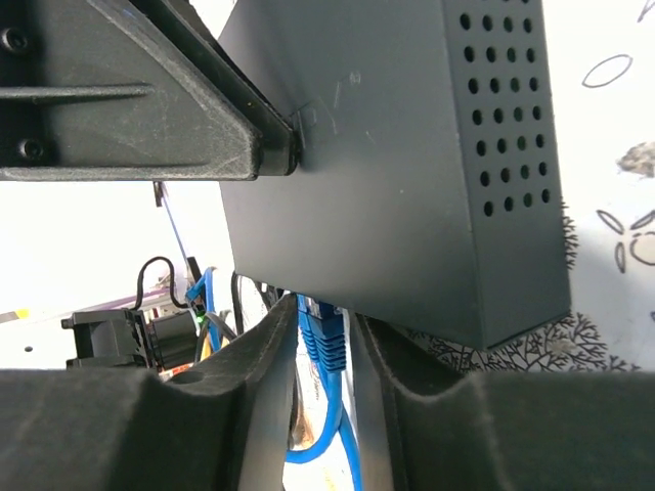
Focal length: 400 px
What's the depth of the point at [449, 134] in this frame, in cm? Reply in plain English.
Roughly 6.4 cm from the viewpoint.
Where along the depth axis is the point at [24, 400], counting from the camera, in cm? Reply in plain English.
About 3.2 cm.
How far is the point at [78, 48] from me, looking through this camera, in cm? Reply in plain English.
I'd estimate 11.0 cm.
Next: the point at [200, 132] or the point at [442, 16], which is closer to the camera? Reply in plain English.
Closer: the point at [442, 16]
what depth is the point at [513, 143] at
I need it in cm. Reply in plain English.
Somewhere near 6.8 cm.
What's the camera's distance to the point at [251, 346], in cm? Reply in plain English.
Estimated at 9.2 cm.
